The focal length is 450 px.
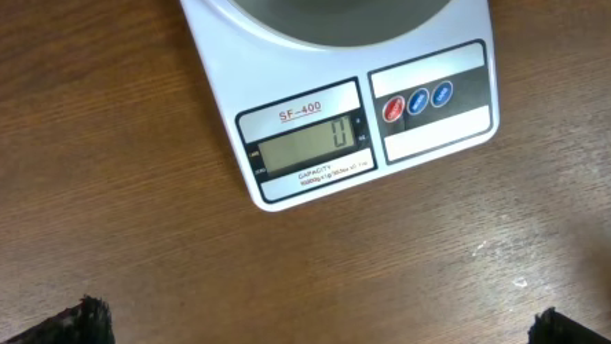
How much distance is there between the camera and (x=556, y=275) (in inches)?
12.39

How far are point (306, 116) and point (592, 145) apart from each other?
0.655 ft

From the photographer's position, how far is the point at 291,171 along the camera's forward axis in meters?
0.250

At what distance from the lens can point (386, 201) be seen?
282 mm

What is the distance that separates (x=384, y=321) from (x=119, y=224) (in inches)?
7.20

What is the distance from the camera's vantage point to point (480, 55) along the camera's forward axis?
242 millimetres

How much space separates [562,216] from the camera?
302 mm

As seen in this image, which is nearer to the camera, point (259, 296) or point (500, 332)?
point (259, 296)

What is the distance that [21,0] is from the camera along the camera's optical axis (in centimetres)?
22.8

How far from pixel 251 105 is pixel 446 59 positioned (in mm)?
108

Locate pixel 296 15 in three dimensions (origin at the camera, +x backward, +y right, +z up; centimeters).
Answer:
(-19.8, -0.4, 6.9)

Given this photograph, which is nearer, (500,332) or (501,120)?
(501,120)

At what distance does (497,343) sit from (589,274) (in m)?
0.085

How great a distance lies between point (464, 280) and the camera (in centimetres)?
30.5

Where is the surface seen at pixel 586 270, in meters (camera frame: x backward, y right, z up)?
(-0.317, 0.208, -0.073)

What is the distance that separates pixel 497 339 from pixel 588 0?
0.239m

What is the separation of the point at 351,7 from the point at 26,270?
0.763 feet

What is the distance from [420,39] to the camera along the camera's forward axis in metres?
0.234

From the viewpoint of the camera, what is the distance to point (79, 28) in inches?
9.22

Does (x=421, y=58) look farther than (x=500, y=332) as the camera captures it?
No

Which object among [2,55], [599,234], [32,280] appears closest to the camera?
[2,55]

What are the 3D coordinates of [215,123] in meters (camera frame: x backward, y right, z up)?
(-0.255, -0.050, 0.028)

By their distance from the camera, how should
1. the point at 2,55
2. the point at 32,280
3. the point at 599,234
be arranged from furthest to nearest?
the point at 599,234 > the point at 32,280 > the point at 2,55
